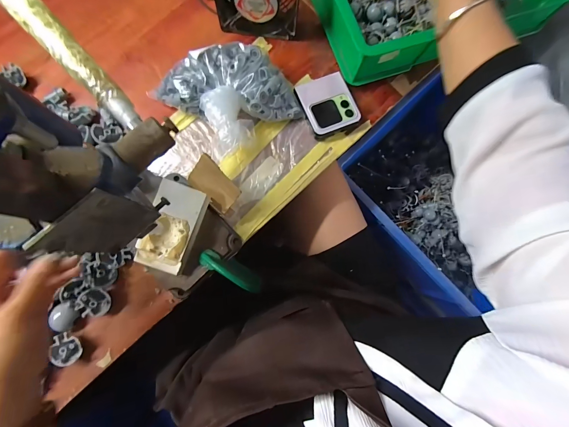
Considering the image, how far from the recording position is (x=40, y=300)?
269mm

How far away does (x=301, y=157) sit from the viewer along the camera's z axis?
0.420 metres

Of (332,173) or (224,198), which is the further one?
(332,173)

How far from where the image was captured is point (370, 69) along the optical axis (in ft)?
1.352

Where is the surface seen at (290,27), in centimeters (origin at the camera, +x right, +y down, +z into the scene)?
(1.0, -29.8, 44.0)

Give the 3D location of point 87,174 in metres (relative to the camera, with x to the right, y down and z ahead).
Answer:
(-0.118, -0.023, 0.164)

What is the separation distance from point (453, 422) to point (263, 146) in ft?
1.206

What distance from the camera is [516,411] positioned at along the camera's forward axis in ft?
0.509

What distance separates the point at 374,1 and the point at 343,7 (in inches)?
4.27

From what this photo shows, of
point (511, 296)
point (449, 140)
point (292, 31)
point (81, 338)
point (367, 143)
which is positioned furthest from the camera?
point (367, 143)

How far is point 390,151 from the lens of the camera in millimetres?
809

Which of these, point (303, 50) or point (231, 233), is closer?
point (231, 233)

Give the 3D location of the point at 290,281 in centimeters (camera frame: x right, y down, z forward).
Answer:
(1.0, 11.8, 47.4)

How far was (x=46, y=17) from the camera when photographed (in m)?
0.211

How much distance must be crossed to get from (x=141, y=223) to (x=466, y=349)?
0.264 metres

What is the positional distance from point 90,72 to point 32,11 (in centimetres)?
6.3

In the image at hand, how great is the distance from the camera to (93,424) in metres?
0.442

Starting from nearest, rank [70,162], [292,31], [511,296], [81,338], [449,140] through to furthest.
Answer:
[70,162] → [511,296] → [449,140] → [81,338] → [292,31]

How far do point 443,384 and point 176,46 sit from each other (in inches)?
22.00

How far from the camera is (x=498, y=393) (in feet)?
0.538

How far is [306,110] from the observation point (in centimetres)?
41.4

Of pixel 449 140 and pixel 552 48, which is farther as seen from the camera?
pixel 552 48

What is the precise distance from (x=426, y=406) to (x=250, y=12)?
514 millimetres
